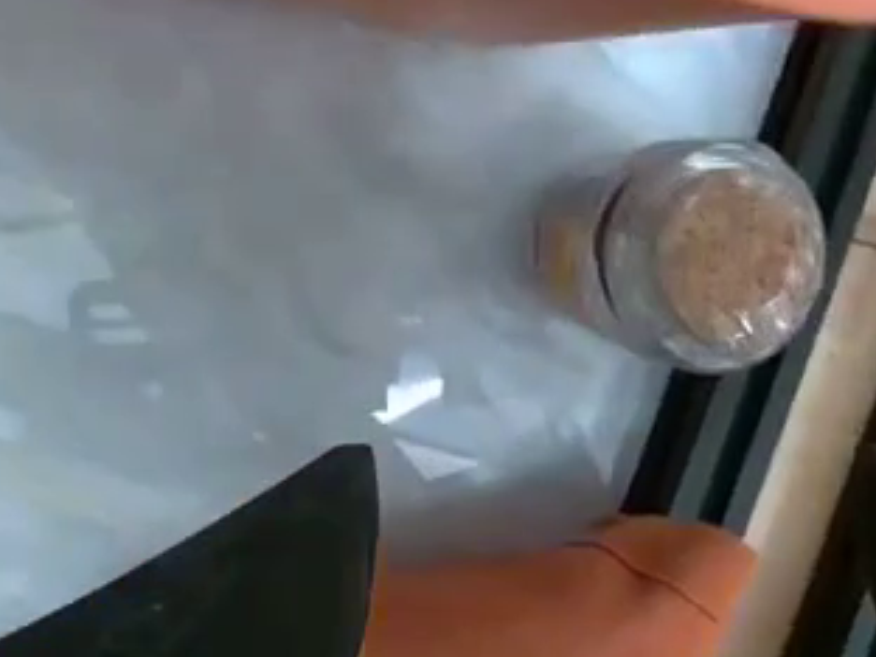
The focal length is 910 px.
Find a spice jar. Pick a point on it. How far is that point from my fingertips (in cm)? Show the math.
Where the fingertips would meet: pixel (629, 479), depth ≈ 10.9 cm
Spice jar: pixel (680, 262), depth ≈ 14.7 cm
Ahead = object depth - fingertip depth = 14.7 - 10.9 = 3.8 cm
Right of the fingertips ≈ 1.2 cm
Down from the fingertips ≈ -2.8 cm
Distance = √(ahead² + right² + down²) = √(3.8² + 1.2² + (-2.8)²) = 4.9 cm
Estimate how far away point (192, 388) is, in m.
0.185
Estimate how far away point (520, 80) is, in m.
0.197
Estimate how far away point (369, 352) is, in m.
0.194
